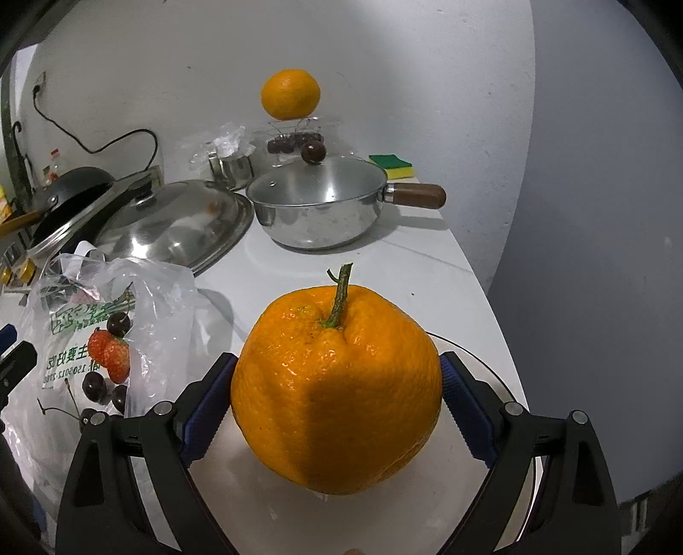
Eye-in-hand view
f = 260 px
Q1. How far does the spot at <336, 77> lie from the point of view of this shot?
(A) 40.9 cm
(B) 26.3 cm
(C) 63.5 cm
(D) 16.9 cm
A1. A

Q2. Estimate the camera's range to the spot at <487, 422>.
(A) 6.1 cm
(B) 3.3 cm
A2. A

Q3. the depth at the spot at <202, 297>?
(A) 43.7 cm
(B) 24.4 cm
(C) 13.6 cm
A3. B

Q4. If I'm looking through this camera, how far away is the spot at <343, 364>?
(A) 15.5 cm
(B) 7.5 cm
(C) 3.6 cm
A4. B

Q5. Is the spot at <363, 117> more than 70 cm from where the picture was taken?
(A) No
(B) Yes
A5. A

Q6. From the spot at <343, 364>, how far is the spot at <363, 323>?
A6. 1.7 cm

